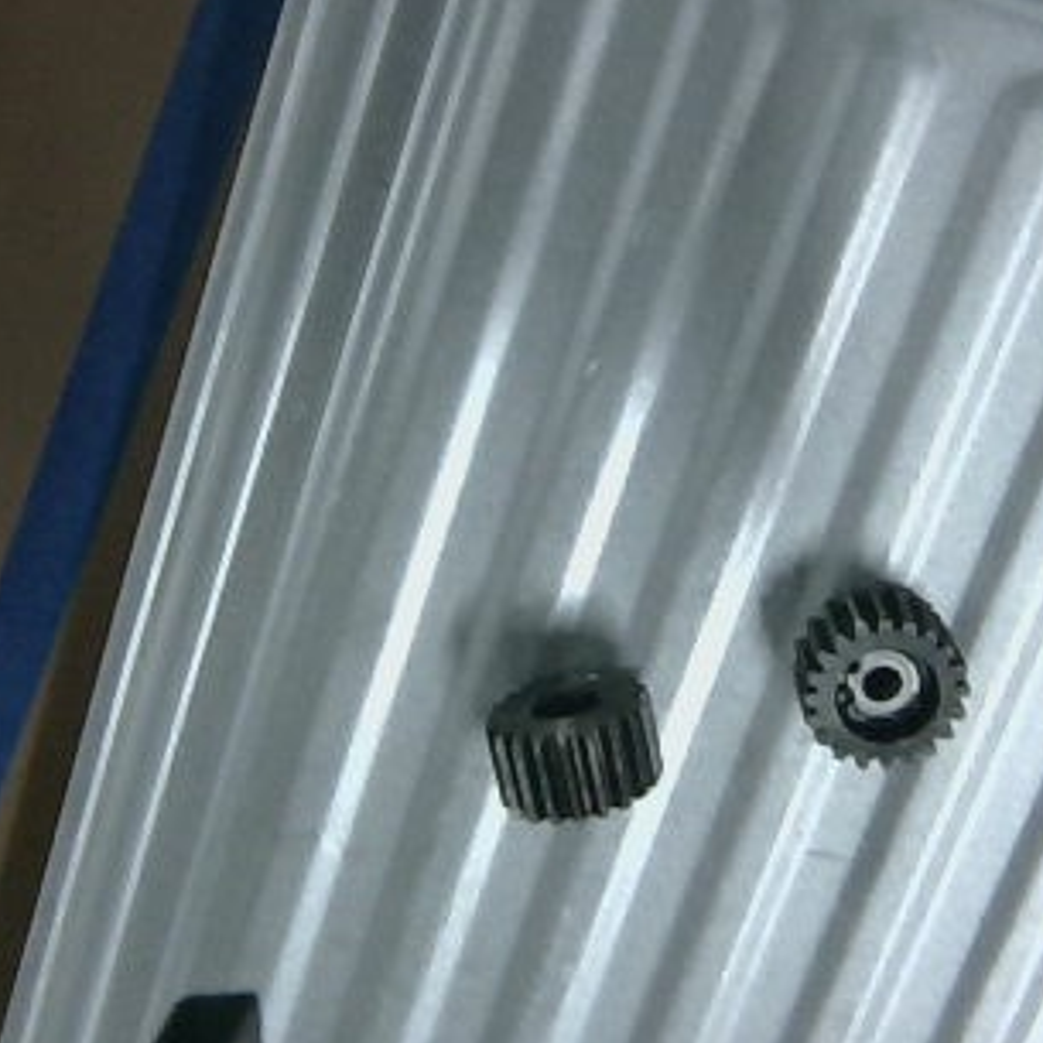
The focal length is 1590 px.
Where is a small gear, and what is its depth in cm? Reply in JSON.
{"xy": [880, 665], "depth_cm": 20.6}
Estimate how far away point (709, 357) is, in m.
0.204
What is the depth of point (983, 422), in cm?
20.5
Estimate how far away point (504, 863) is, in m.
0.221
